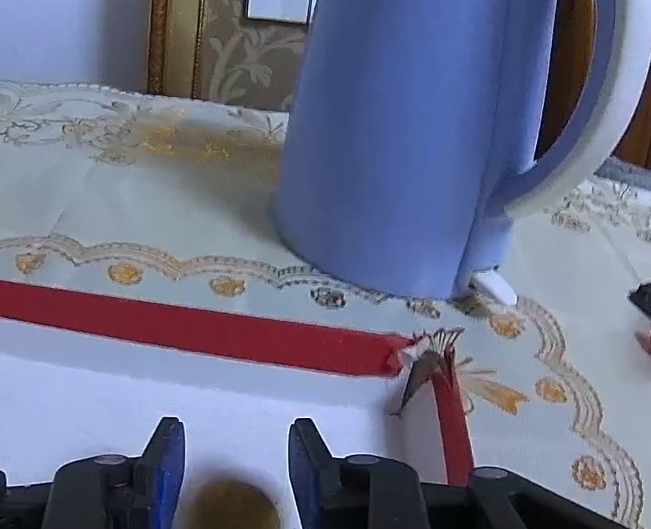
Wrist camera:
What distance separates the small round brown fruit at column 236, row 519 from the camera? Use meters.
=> 0.177 meters
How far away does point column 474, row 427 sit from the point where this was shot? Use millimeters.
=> 237 millimeters
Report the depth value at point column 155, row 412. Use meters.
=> 0.207 meters
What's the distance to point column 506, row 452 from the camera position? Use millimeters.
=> 227 millimeters
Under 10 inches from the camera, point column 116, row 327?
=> yes
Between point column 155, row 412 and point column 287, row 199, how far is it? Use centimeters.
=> 16.6 centimeters
